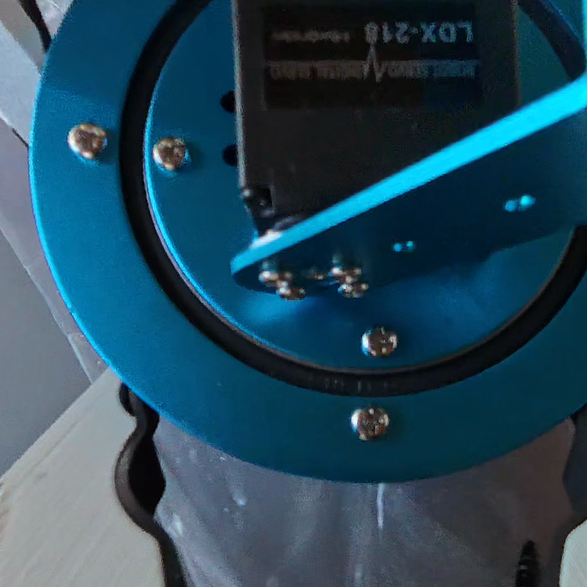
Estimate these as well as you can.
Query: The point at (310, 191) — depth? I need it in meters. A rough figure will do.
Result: 0.09 m.
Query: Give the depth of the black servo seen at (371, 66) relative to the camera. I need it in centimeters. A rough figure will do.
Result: 9 cm.
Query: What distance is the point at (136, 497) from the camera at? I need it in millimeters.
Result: 92 mm.
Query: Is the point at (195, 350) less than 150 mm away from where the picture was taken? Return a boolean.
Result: True
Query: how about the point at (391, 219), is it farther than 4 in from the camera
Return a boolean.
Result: False
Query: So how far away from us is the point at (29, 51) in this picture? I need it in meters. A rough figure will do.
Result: 0.12 m.
